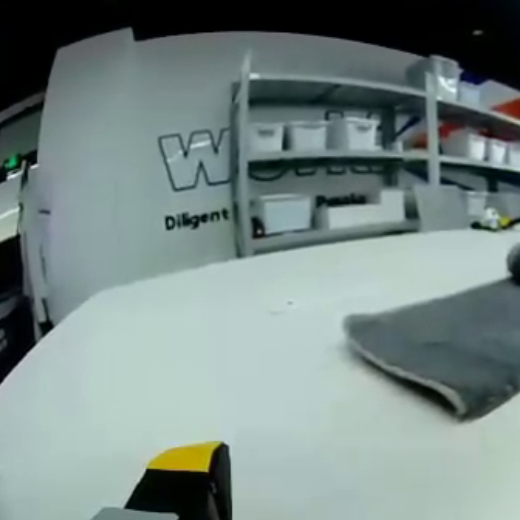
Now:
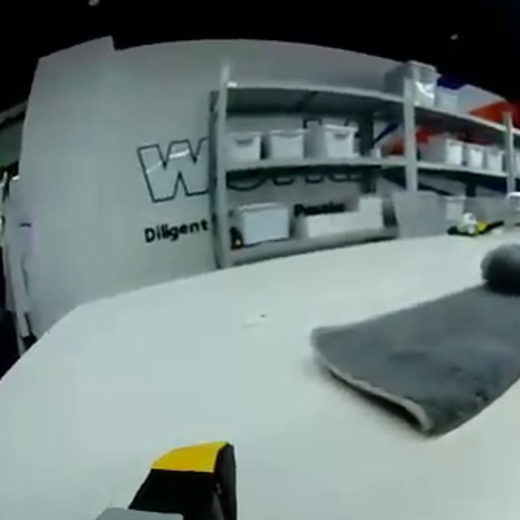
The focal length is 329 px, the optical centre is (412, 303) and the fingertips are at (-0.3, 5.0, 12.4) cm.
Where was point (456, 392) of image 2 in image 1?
[488, 380]
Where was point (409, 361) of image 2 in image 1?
[441, 349]
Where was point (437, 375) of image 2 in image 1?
[468, 363]
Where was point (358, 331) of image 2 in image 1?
[389, 320]
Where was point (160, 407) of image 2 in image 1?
[183, 393]
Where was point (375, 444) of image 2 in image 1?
[409, 428]
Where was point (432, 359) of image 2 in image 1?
[463, 348]
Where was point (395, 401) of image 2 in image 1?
[430, 386]
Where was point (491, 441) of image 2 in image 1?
[516, 430]
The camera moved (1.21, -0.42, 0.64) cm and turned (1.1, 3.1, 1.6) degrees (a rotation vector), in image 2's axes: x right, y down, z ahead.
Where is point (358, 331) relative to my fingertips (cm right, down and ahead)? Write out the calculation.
Same point in image 1: (389, 320)
Lens distortion: small
With the camera's turn undone = (389, 320) rotated by (-1.1, -3.1, -1.6) degrees = (372, 327)
Parallax in x = 372 - 358 = 14 px
Pixels from centre = 372 - 412 = -40 px
Depth = (focal length · move right - pixels from centre · move ahead) / parallax = (329 · 1.21 - (-40) · 0.64) / 14 = (398.09 - (-25.6)) / 14 = 423.69 / 14 = 30.3 cm
Right of the camera = (x - centre x) · depth / focal length = (358 - 412) · 30.3 / 329 = -5.0 cm
Down from the camera = (y - centre y) · depth / focal length = (331 - 303) · 30.3 / 329 = 2.6 cm
From the fingertips = (right, down, depth) - fingertips = (-5.0, 2.6, 30.3) - (-0.3, 5.0, 12.4) = (-4.7, -2.4, 17.9) cm
Between the fingers? no
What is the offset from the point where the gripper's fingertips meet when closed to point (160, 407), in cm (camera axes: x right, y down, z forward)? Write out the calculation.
Same point in image 1: (183, 393)
Lens distortion: too large to triangulate
Depth ≈ 20.0 cm
Right of the camera ≈ -20.6 cm
Down from the camera ≈ 8.5 cm
From the fingertips = (right, down, depth) - fingertips = (-20.6, 8.5, 20.0) - (-0.3, 5.0, 12.4) = (-20.3, 3.5, 7.6) cm
Between the fingers? no
